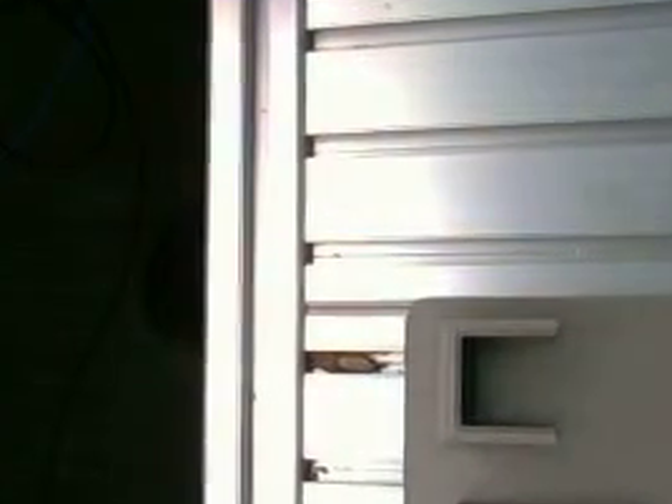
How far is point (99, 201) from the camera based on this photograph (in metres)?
1.212

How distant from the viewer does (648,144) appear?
0.353m

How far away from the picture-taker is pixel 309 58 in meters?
0.376

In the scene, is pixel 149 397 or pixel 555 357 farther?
pixel 149 397

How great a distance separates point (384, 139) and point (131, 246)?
870mm

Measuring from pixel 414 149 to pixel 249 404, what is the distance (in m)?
0.109

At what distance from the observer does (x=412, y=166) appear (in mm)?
365

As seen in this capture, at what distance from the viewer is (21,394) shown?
1.200 meters

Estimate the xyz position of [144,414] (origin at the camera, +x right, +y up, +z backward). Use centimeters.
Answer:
(-22.9, -19.5, -116.6)

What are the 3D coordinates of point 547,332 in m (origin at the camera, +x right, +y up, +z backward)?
(0.063, -0.025, -0.315)

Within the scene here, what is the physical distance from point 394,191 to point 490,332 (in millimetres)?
69

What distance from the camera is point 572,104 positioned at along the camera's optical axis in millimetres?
358

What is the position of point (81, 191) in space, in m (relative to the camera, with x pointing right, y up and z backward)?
(-0.316, 0.076, -1.219)

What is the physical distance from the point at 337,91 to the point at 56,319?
0.912 meters

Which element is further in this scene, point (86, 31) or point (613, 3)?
point (86, 31)

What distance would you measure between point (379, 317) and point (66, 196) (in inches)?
36.81

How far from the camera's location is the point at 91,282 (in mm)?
1202

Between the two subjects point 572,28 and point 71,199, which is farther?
point 71,199

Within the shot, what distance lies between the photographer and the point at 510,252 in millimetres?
357

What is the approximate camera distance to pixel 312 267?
0.367 meters

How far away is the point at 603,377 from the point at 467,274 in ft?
0.184
